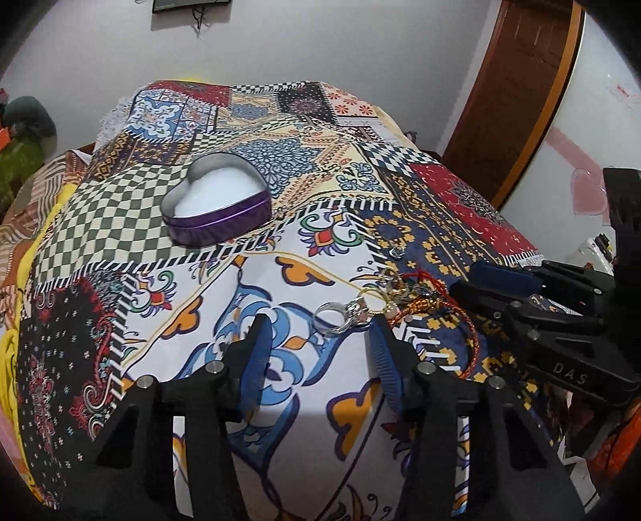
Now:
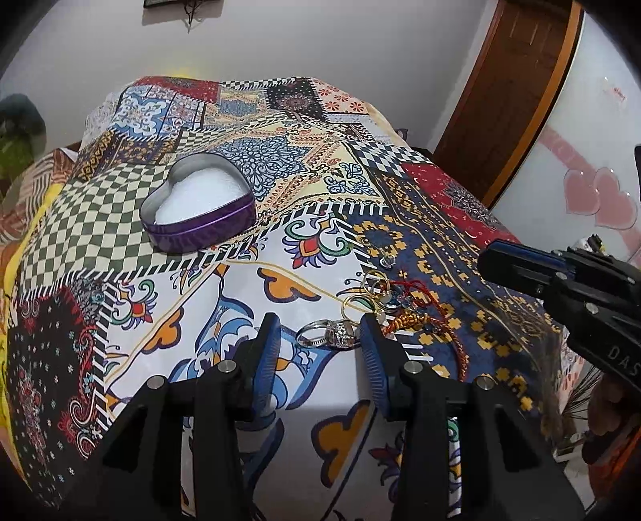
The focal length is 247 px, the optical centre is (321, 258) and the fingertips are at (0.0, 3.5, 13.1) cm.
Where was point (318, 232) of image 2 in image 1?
[331, 225]
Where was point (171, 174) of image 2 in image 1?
[190, 173]
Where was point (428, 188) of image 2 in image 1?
[436, 187]
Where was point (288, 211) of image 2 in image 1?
[303, 207]
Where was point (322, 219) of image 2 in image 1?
[335, 213]
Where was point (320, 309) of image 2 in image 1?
[335, 293]
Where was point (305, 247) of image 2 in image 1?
[320, 237]
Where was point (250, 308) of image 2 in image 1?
[269, 292]
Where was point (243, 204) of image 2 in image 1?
[259, 200]
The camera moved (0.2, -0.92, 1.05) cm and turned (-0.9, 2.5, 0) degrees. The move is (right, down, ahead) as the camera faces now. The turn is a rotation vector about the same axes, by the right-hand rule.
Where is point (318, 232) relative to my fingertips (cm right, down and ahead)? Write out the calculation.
Match in image 1: (331, 225)
Lens distortion: small
With the camera's turn undone = (331, 225) rotated by (0.9, -2.5, 0) degrees = (320, 221)
Parallax in y = 221 − 232 = -11 px
Pixels from centre = 221 − 258 = -37 px
Depth = (focal length × move down − pixels from centre × move ahead) ÷ parallax = (247 × (-0.92) − (-37) × 1.05) ÷ (-11) = (-227.24 − (-38.85)) ÷ (-11) = -188.39 ÷ (-11) = 17.1 cm
Right of the camera = (x − centre x) × depth ÷ focal length = (318 − 321) × 17.1 ÷ 247 = -0.2 cm
Down from the camera = (y − centre y) × depth ÷ focal length = (232 − 258) × 17.1 ÷ 247 = -1.8 cm
From the fingertips = (right, down, depth) − fingertips = (-0.2, -1.8, 17.1) − (0.0, 3.5, 13.1) = (-0.2, -5.3, 4.0) cm
If I closed now, would that point be between the fingertips? no
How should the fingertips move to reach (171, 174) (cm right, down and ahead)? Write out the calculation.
Match in image 1: (190, 173)
Lens distortion: too large to triangulate
Depth ≈ 19.5 cm
Right of the camera ≈ -14.4 cm
Down from the camera ≈ -8.0 cm
From the fingertips = (right, down, depth) − fingertips = (-14.4, -8.0, 19.5) − (0.0, 3.5, 13.1) = (-14.4, -11.5, 6.4) cm
If I closed now, would that point be between the fingertips? no
